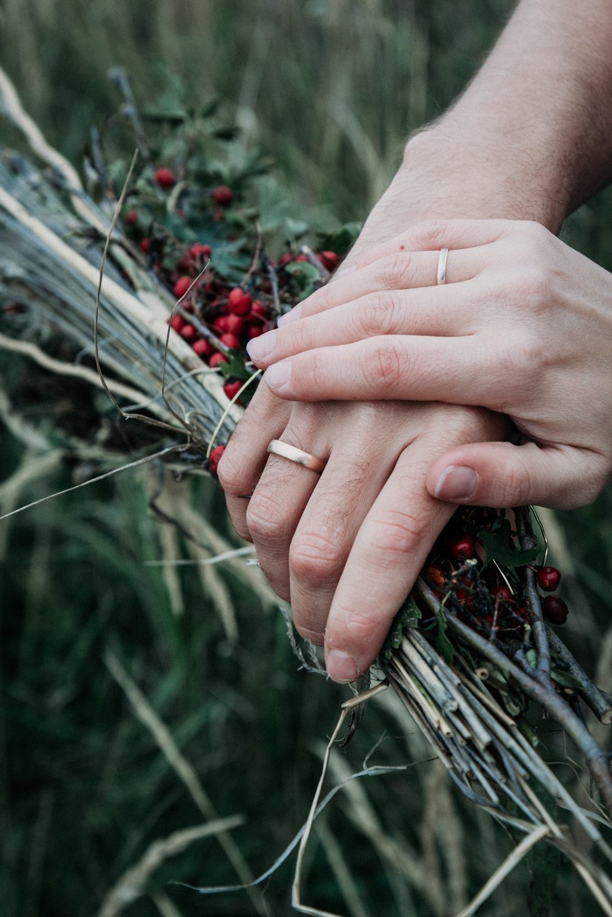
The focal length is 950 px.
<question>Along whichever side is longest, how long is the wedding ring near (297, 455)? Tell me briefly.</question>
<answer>The actual length of the wedding ring near (297, 455) is close to 2.0 centimeters.</answer>
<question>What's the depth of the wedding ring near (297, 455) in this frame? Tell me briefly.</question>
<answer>The depth of the wedding ring near (297, 455) is 32.3 centimeters.</answer>
